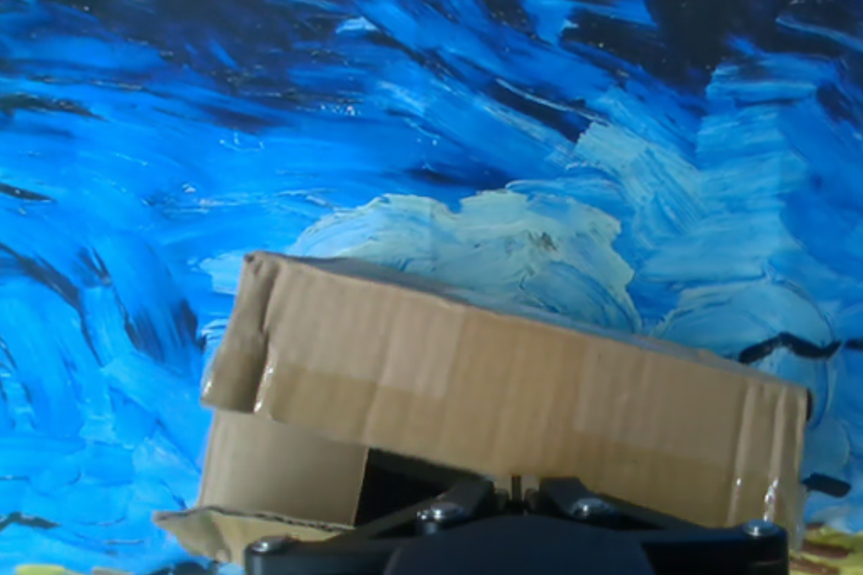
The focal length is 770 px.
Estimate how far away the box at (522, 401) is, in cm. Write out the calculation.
Physical span: about 20.1 cm
Endpoints: (206, 381), (804, 420)
Span in the image = sqrt((804 - 206)^2 + (420 - 381)^2) = 599 px
Distance = focal length * physical span / span in the image = 770 * 20.1 / 599 = 25.8 cm
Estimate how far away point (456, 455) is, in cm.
25.0
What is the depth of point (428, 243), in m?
0.414
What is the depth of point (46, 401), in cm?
41.2
